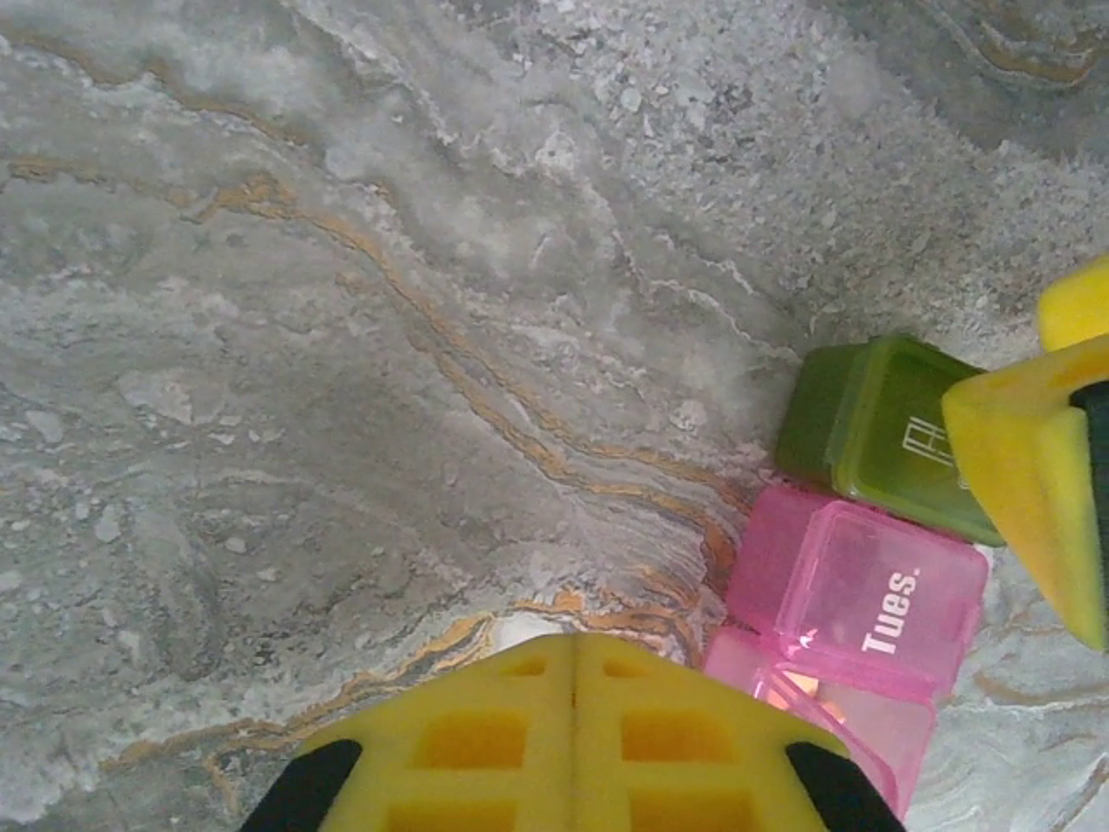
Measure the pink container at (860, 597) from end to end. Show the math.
Actual size: about 4.4 cm
Edge pixels: (737, 556), (971, 637)
Apparent size = sqrt((971 - 737)^2 + (637 - 556)^2) = 248 px
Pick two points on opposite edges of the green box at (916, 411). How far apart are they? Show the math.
Actual size: about 2.8 cm
Edge pixels: (883, 508), (937, 351)
Apparent size = sqrt((937 - 883)^2 + (508 - 351)^2) = 166 px
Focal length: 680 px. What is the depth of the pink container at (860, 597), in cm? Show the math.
Depth = focal length * actual size / apparent size = 680 * 4.4 / 248 = 12.1 cm
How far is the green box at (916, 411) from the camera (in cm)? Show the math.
Depth = focal length * actual size / apparent size = 680 * 2.8 / 166 = 11.5 cm
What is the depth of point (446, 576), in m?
0.118
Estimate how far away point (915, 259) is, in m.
0.140
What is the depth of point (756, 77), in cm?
12.7
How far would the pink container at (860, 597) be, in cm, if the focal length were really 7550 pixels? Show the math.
Depth = focal length * actual size / apparent size = 7550 * 4.4 / 248 = 134.0 cm
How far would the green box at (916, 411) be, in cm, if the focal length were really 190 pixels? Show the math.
Depth = focal length * actual size / apparent size = 190 * 2.8 / 166 = 3.2 cm
